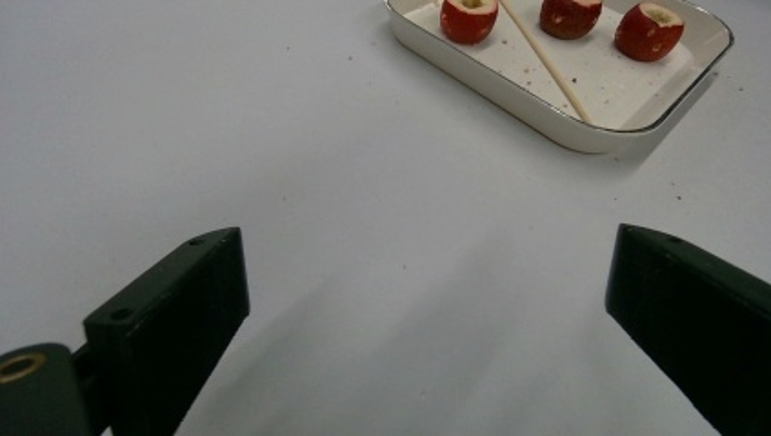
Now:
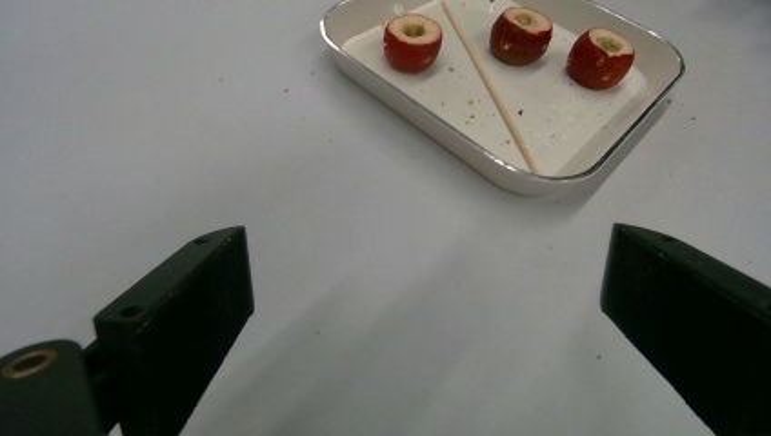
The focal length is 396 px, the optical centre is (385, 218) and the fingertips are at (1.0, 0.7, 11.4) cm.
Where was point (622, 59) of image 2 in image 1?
[673, 29]
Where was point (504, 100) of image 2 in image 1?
[557, 69]
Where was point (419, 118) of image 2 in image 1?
[481, 81]
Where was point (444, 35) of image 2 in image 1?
[499, 8]
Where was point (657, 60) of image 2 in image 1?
[703, 35]
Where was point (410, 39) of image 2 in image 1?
[468, 9]
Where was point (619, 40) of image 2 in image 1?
[668, 13]
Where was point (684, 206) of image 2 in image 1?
[739, 166]
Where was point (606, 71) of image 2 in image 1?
[656, 42]
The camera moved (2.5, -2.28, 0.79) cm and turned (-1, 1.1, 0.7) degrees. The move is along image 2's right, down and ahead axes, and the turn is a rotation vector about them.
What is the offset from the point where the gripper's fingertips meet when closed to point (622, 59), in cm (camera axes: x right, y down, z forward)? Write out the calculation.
In image 1: (673, 29)
Lens distortion: small
Corrected for the turn = (673, 29) rotated by (1, -1.1, -0.7) degrees = (662, 20)
Parallax in x = 662 - 622 = 40 px
Pixels from centre = 662 - 385 = 277 px
Depth = (focal length · move right - pixels from centre · move ahead) / parallax = (396 · 2.5 - 277 · 0.79) / 40 = (990 - 218.83) / 40 = 771.17 / 40 = 19.3 cm
Right of the camera ≈ 11.7 cm
Down from the camera ≈ -7.9 cm
Offset = (right, down, depth) - fingertips = (11.7, -7.9, 19.3) - (1.0, 0.7, 11.4) = (10.7, -8.6, 7.9) cm
Between the fingers? no
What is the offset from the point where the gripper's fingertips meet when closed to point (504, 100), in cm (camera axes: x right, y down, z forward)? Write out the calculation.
In image 1: (557, 69)
Lens distortion: small
Corrected for the turn = (557, 69) rotated by (1, -1.1, -0.7) degrees = (547, 60)
Parallax in x = 547 - 504 = 43 px
Pixels from centre = 547 - 385 = 162 px
Depth = (focal length · move right - pixels from centre · move ahead) / parallax = (396 · 2.5 - 162 · 0.79) / 43 = (990 - 127.98) / 43 = 862.02 / 43 = 20.0 cm
Right of the camera = (x - centre x) · depth / focal length = (504 - 385) · 20.0 / 396 = 6.0 cm
Down from the camera = (y - centre y) · depth / focal length = (100 - 218) · 20.0 / 396 = -6.0 cm
Offset = (right, down, depth) - fingertips = (6.0, -6.0, 20.0) - (1.0, 0.7, 11.4) = (5.0, -6.7, 8.6) cm
Between the fingers? no
